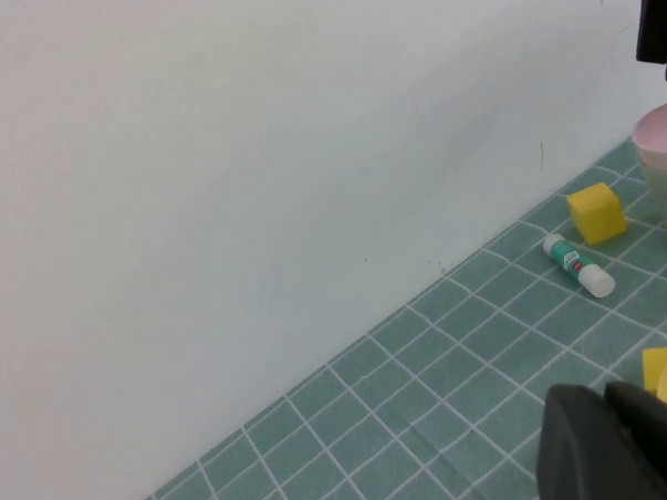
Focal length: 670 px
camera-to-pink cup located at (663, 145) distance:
52.8 centimetres
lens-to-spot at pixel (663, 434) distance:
9.4 centimetres
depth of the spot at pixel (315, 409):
62.0 centimetres
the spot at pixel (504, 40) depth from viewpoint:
63.3 centimetres
